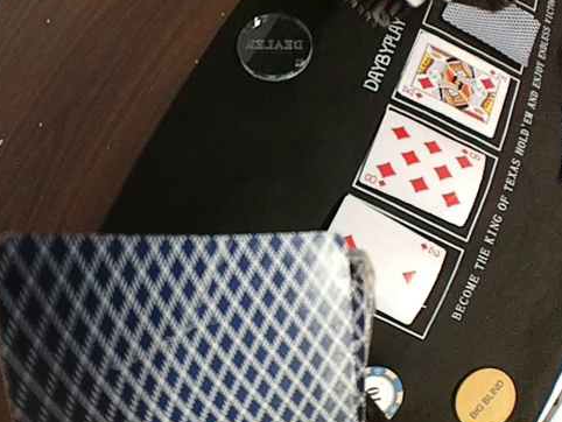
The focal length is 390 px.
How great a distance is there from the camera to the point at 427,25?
0.950 ft

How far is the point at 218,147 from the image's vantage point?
29.0cm

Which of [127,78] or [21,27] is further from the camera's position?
[21,27]

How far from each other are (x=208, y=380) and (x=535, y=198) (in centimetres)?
29.9

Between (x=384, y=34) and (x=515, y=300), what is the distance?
0.23 metres

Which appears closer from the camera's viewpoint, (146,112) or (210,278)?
(210,278)

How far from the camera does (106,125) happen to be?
12.02 inches

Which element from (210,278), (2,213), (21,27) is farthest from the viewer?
(21,27)

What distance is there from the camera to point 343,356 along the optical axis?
6.6 centimetres

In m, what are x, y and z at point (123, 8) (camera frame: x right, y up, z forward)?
(-0.150, 0.195, 0.321)

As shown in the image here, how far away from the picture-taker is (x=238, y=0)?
31.0cm

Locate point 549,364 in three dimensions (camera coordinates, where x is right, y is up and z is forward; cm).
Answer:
(21.0, -11.9, 24.1)

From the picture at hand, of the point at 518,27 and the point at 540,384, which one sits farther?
the point at 518,27

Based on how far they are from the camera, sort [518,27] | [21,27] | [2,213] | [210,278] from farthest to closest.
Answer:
[21,27] → [2,213] → [518,27] → [210,278]

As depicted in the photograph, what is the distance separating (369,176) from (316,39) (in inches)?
4.76

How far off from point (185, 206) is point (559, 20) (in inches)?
15.03

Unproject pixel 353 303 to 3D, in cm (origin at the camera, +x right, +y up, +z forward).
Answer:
(1.3, -1.7, 6.9)

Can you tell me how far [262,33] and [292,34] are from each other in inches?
0.94

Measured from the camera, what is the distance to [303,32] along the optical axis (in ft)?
0.97

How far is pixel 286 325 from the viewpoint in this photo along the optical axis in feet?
0.20

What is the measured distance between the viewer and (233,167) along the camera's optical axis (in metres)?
0.29

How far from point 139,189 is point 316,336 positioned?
257 mm

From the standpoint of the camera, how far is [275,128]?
289 mm
